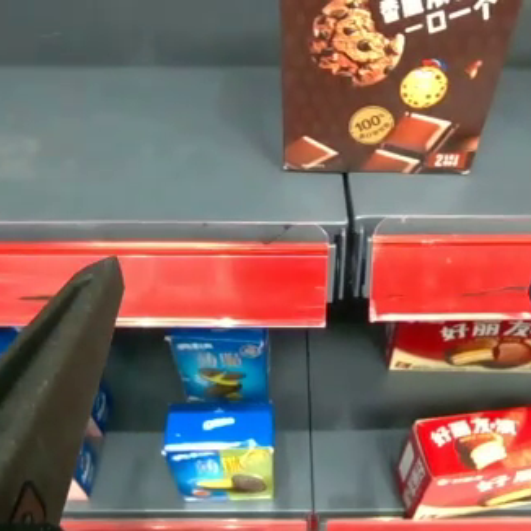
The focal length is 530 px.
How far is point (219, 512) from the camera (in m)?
0.566
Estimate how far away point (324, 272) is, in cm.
24.0
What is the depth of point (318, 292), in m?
0.245
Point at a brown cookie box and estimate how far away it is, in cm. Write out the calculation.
Position in the image: (393, 82)
Endpoints: (282, 87), (495, 87)
Span in the image = 495 - 282 = 213 px
Actual span ≈ 8.8 cm
Distance = focal length × actual span / span in the image = 530 × 8.8 / 213 = 21.9 cm
